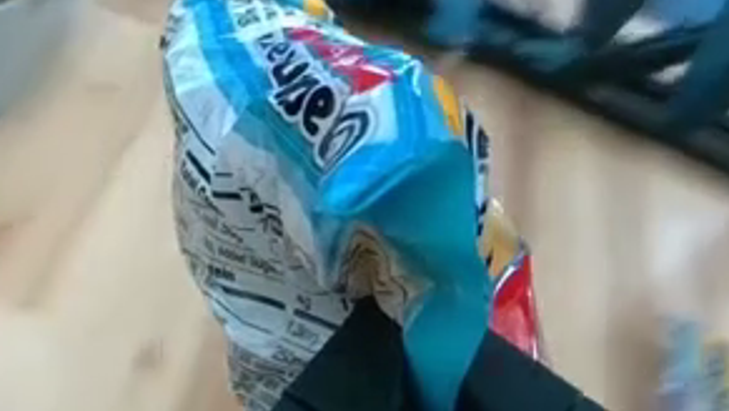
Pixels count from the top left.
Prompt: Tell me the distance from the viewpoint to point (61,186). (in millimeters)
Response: about 400 mm

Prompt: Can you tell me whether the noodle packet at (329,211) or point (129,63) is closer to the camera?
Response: the noodle packet at (329,211)

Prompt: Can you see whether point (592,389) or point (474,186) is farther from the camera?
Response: point (592,389)

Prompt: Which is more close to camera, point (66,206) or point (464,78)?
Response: point (66,206)

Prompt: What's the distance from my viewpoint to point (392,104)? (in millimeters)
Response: about 94 mm

